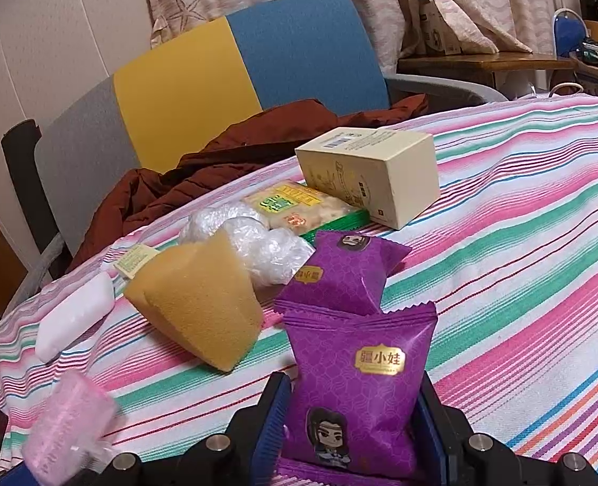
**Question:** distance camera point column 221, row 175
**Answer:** 507 millimeters

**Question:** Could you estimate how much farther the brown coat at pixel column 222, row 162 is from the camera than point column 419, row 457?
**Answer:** 440 millimeters

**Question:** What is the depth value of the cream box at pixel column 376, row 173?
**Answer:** 196 millimeters

